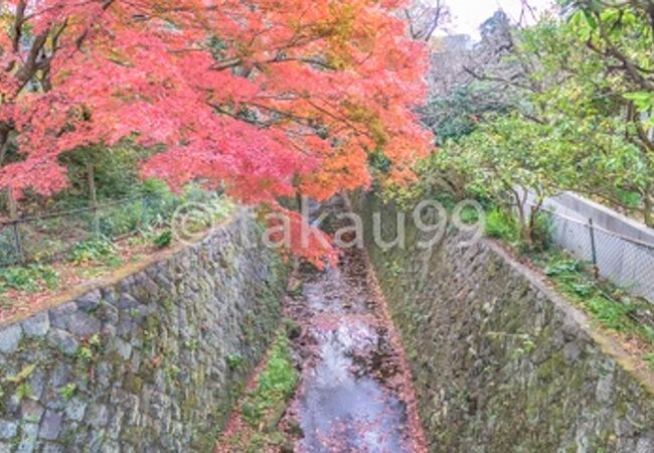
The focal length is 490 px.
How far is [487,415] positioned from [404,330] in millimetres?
5217

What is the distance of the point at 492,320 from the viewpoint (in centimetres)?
764

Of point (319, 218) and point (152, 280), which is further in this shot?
point (319, 218)

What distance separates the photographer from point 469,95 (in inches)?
589

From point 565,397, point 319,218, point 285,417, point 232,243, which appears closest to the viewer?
point 565,397

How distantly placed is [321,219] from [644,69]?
2316 centimetres

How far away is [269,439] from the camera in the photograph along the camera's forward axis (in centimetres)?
845

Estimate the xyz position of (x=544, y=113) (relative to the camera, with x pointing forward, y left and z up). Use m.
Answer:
(6.86, -3.06, 1.59)

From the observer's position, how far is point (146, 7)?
6.52m

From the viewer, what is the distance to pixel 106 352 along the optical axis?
5652 millimetres

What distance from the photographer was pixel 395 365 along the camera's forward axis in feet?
36.9

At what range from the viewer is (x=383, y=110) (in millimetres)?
8188

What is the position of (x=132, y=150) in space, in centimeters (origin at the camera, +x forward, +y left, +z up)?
(1109, 442, 173)

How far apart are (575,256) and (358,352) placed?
19.7ft

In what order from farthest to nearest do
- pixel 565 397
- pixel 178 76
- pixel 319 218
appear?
pixel 319 218, pixel 178 76, pixel 565 397

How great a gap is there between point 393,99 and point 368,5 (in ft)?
5.60

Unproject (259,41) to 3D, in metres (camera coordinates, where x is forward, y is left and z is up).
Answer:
(7.05, 0.98, 2.67)

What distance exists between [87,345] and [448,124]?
1242 centimetres

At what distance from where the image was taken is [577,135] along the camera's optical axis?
5.89 metres

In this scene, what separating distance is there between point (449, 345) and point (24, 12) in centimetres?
829

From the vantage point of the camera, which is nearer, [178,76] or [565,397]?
[565,397]

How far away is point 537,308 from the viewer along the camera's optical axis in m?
6.39

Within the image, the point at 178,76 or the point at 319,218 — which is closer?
the point at 178,76
